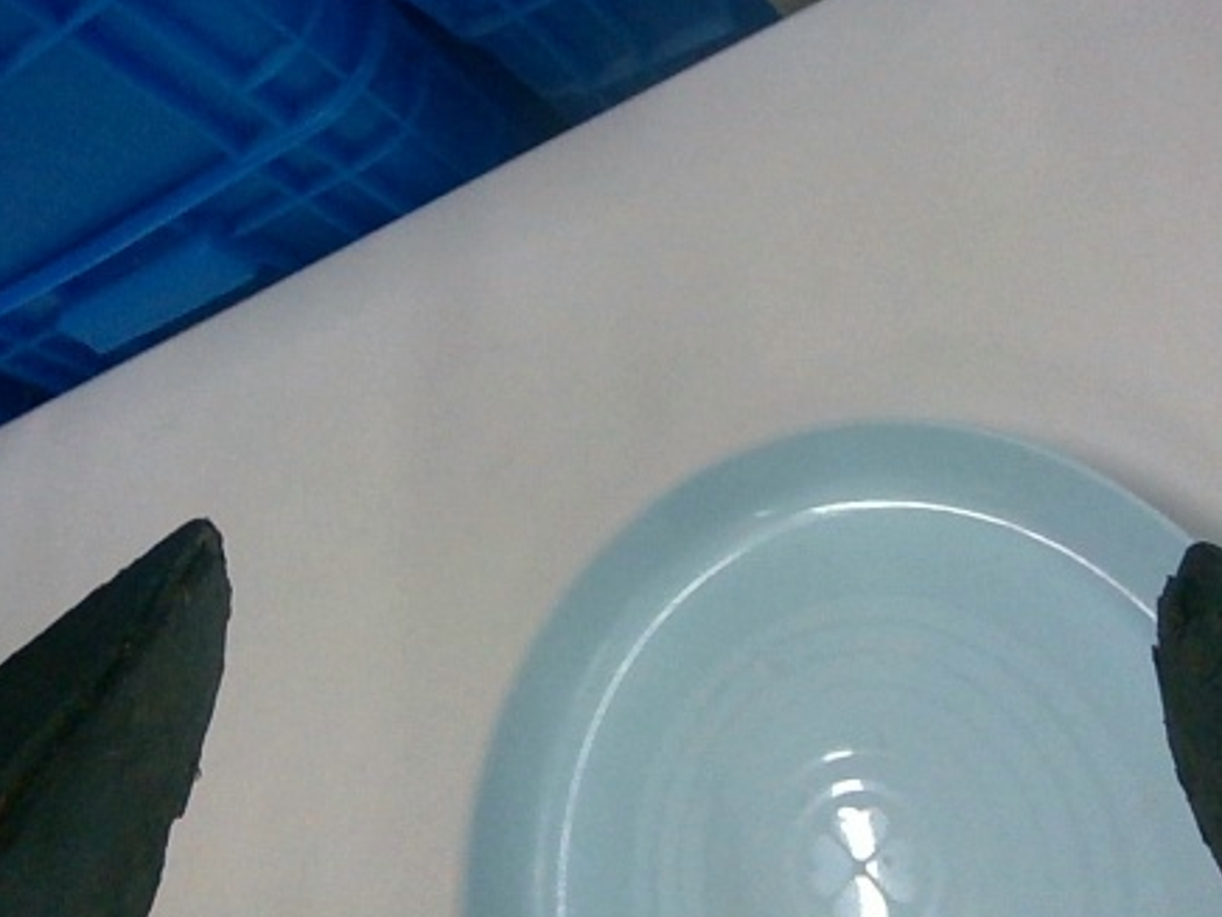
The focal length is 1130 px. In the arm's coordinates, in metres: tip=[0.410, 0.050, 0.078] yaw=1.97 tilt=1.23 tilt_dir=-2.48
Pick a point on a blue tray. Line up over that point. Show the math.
Blue tray: pixel (881, 705)
Going straight down, the gripper lands at: (1133, 843)
Gap right in the image ≈ -0.043 m
Gap up in the image ≈ 0.031 m
Image right, in the arm's axes = (cos(yaw), sin(yaw)) = (cos(1.97), sin(1.97)) = (-0.389, 0.921)
Image up, in the arm's axes = (-sin(yaw), cos(yaw)) = (-0.921, -0.389)
Move = gap right · image right + gap up · image up = -0.043 · (-0.389, 0.921) + 0.031 · (-0.921, -0.389) = (-0.012, -0.052) m
Target = tip + move = (0.410, 0.050) + (-0.012, -0.052) = (0.398, -0.002) m
Length of the move = √((-0.012)² + (-0.052)²) = 0.053 m
Lined up before the move (within 0.02 m)? 0.053 ≥ 0.02, so no
